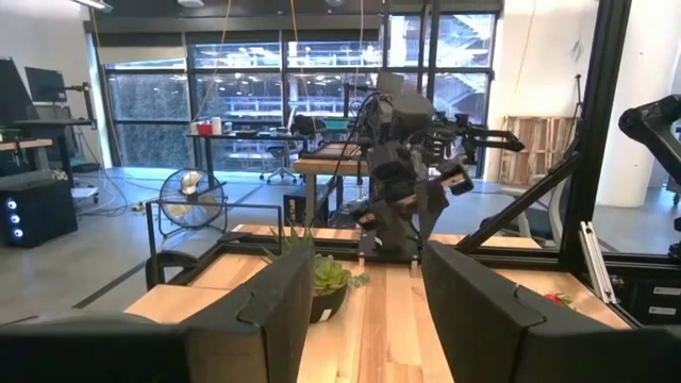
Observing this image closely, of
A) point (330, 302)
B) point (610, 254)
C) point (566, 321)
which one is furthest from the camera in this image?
point (610, 254)

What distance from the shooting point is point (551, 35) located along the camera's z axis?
3.472m

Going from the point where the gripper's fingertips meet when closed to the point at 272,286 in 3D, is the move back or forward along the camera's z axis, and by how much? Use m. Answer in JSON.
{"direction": "back", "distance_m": 0.038}

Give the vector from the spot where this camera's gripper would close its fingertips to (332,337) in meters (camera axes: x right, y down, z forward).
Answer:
(-0.024, 0.183, 0.376)

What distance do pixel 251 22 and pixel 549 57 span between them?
129.01 inches

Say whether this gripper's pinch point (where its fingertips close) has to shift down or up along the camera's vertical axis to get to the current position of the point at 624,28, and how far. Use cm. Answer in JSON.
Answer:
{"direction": "up", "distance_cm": 29.6}

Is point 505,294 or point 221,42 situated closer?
point 505,294

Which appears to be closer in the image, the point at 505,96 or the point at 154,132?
the point at 505,96

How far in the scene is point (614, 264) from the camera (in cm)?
67.0

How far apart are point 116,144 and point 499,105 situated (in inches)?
190.74

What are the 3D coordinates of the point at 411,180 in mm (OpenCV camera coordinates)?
(100, -21, 504)

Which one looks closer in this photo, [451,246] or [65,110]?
[451,246]

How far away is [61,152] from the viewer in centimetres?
343.6

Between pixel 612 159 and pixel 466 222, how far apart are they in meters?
1.664

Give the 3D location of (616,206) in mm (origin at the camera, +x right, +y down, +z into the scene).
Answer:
(2743, 121, 3411)

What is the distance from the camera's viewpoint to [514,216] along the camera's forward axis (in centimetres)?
66.3

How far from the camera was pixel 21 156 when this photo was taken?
2965mm

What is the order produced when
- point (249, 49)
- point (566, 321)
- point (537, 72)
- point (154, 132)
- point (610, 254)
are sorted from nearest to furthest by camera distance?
point (566, 321) < point (610, 254) < point (537, 72) < point (249, 49) < point (154, 132)

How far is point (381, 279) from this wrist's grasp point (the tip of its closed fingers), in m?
0.562

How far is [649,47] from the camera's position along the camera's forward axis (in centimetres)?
306.2

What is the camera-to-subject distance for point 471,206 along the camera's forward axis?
3447 millimetres

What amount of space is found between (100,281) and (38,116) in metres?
2.247

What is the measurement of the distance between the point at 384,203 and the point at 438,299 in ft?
1.403

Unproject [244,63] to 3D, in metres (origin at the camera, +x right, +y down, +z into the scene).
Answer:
(-1.169, -1.564, 4.080)

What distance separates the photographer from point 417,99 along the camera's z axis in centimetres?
53.0

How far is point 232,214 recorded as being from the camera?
11.276 feet

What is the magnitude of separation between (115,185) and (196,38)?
2.035 m
